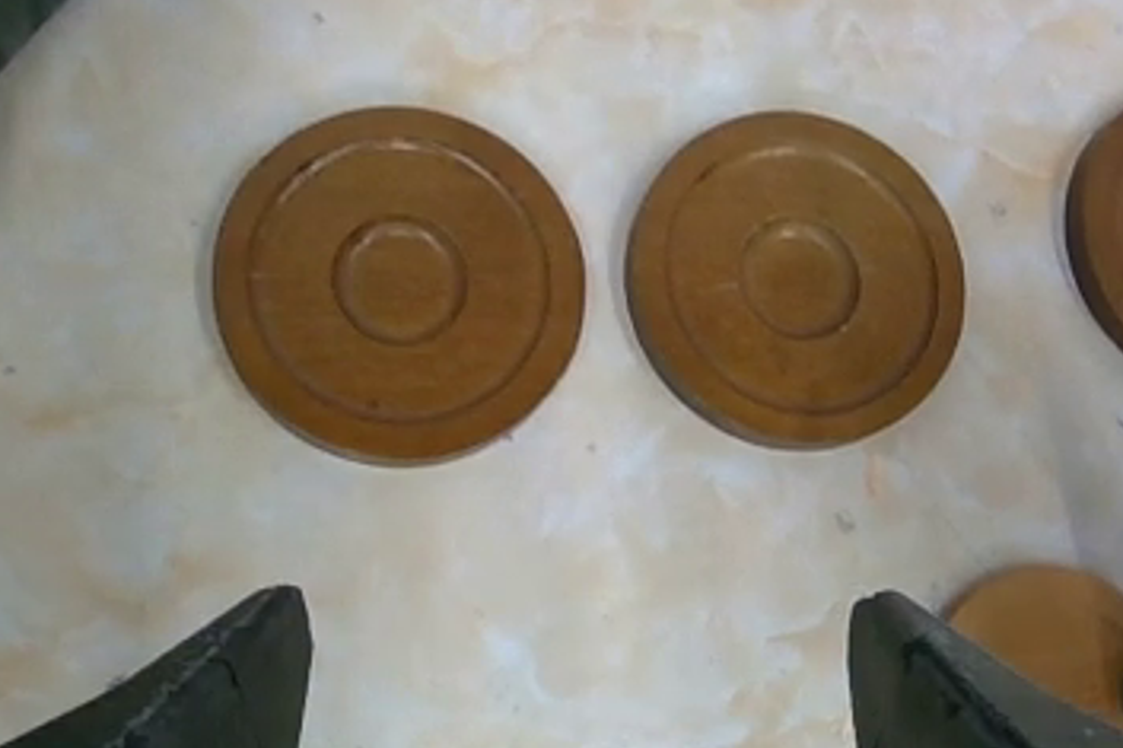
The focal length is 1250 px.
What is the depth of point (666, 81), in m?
0.406
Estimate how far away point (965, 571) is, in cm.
39.1
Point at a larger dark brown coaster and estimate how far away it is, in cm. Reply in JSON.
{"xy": [399, 256], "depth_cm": 37.3}
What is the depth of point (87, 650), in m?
0.342
